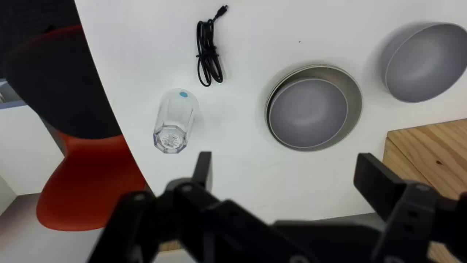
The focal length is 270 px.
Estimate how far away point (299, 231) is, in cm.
9.2
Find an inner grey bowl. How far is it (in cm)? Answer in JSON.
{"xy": [313, 104], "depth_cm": 65.4}
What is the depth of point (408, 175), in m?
0.662
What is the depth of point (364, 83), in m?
0.641
